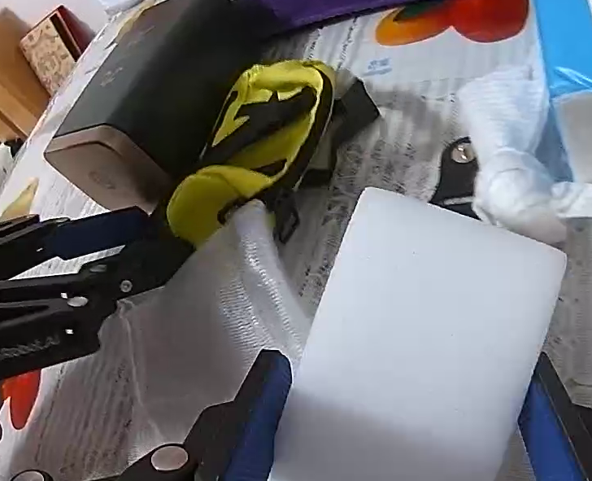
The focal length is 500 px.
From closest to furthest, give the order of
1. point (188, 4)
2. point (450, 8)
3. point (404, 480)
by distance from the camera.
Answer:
point (404, 480) → point (450, 8) → point (188, 4)

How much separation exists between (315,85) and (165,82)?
83 millimetres

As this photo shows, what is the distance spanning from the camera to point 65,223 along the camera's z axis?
24.3cm

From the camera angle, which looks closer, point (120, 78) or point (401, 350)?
point (401, 350)

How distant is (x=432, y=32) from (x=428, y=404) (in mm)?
198

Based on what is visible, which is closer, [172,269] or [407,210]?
[407,210]

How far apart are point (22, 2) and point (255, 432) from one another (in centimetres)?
105.6

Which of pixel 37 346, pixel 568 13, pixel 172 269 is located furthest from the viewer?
pixel 172 269

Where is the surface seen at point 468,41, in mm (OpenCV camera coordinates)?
(80, -97, 217)

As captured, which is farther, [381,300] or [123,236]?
[123,236]

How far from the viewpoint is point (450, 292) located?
10.5 cm

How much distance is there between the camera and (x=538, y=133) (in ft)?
0.523

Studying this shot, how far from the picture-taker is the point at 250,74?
0.253 meters

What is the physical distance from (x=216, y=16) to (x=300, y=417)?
23.5 centimetres

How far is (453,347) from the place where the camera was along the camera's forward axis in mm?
101

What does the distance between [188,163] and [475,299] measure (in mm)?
192

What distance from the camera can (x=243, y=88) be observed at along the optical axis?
253 millimetres

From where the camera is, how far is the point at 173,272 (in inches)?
8.54

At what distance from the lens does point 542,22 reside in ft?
0.414

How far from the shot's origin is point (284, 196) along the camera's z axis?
201 millimetres

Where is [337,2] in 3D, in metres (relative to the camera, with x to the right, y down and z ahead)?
(0.019, -0.136, 0.265)

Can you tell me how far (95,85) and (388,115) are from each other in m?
0.170

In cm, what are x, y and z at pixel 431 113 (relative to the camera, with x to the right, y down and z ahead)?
(5.7, -5.5, 20.6)
